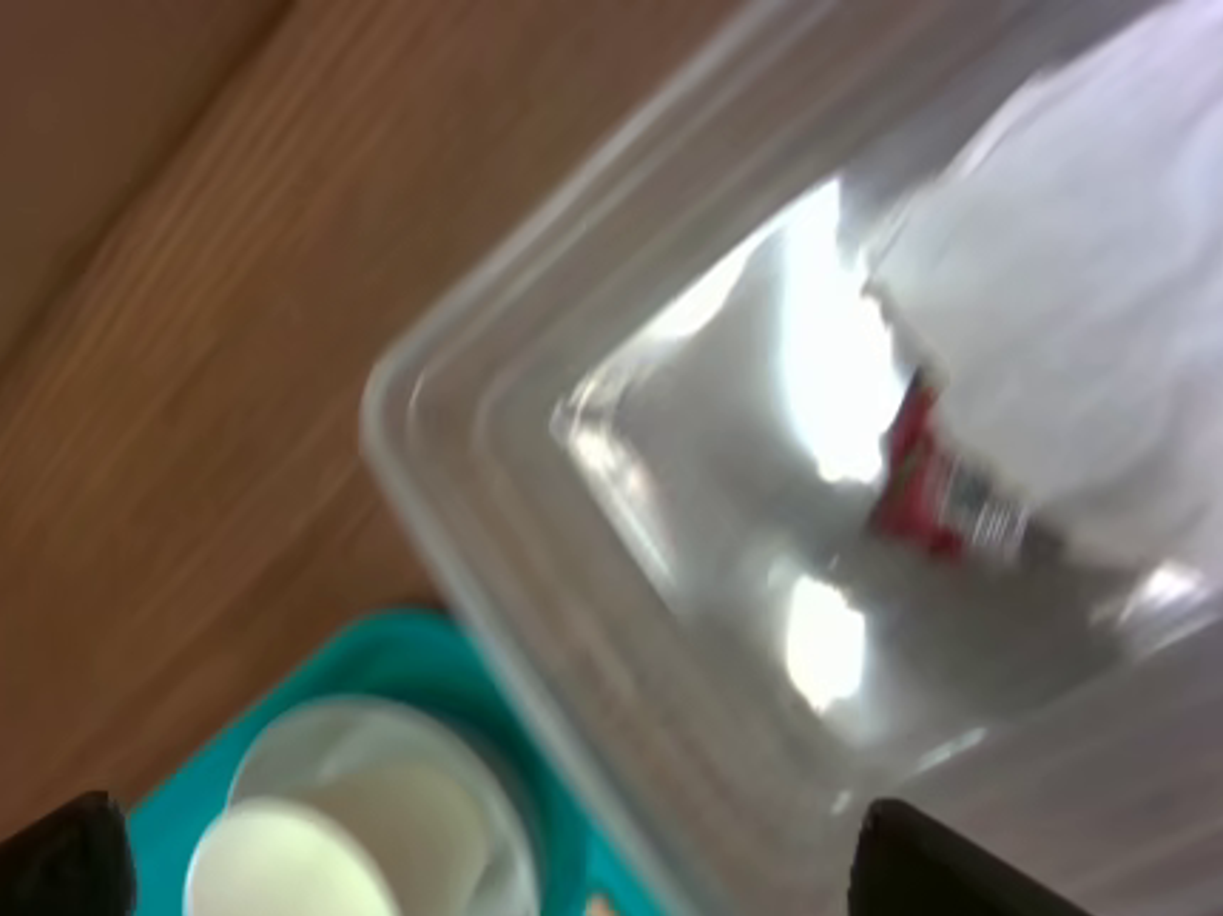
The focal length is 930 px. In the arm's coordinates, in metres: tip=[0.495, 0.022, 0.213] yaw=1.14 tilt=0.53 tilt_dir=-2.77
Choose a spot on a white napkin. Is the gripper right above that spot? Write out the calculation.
White napkin: pixel (1136, 271)
Going straight down, the gripper lands at: (754, 574)
Error right in the picture ≈ 0.090 m
Error up in the picture ≈ 0.082 m
Picture right, in the arm's axes = (cos(yaw), sin(yaw)) = (cos(1.14), sin(1.14)) = (0.418, 0.909)
Picture up, in the arm's axes = (-sin(yaw), cos(yaw)) = (-0.909, 0.418)
Move = error right · picture right + error up · picture up = 0.090 · (0.418, 0.909) + 0.082 · (-0.909, 0.418) = (-0.037, 0.116) m
Goal = tip + move = (0.495, 0.022) + (-0.037, 0.116) = (0.458, 0.138) m
Length of the move = √((-0.037)² + 0.116²) = 0.122 m
Lined up (within 0.02 m)? 0.122 ≥ 0.02, so no
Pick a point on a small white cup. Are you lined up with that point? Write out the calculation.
Small white cup: pixel (339, 866)
Going straight down, the gripper lands at: (754, 574)
Error right in the picture ≈ -0.101 m
Error up in the picture ≈ -0.079 m
Picture right, in the arm's axes = (cos(yaw), sin(yaw)) = (cos(1.14), sin(1.14)) = (0.418, 0.909)
Picture up, in the arm's axes = (-sin(yaw), cos(yaw)) = (-0.909, 0.418)
Move = error right · picture right + error up · picture up = -0.101 · (0.418, 0.909) + (-0.079) · (-0.909, 0.418) = (0.030, -0.125) m
Goal = tip + move = (0.495, 0.022) + (0.030, -0.125) = (0.525, -0.103) m
Length of the move = √(0.030² + (-0.125)²) = 0.129 m
Lined up (within 0.02 m)? 0.129 ≥ 0.02, so no
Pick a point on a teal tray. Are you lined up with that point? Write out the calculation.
Teal tray: pixel (402, 655)
Going straight down, the gripper lands at: (754, 574)
Error right in the picture ≈ -0.127 m
Error up in the picture ≈ -0.039 m
Picture right, in the arm's axes = (cos(yaw), sin(yaw)) = (cos(1.14), sin(1.14)) = (0.418, 0.909)
Picture up, in the arm's axes = (-sin(yaw), cos(yaw)) = (-0.909, 0.418)
Move = error right · picture right + error up · picture up = -0.127 · (0.418, 0.909) + (-0.039) · (-0.909, 0.418) = (-0.018, -0.132) m
Goal = tip + move = (0.495, 0.022) + (-0.018, -0.132) = (0.477, -0.110) m
Length of the move = √((-0.018)² + (-0.132)²) = 0.133 m
Lined up (within 0.02 m)? 0.133 ≥ 0.02, so no
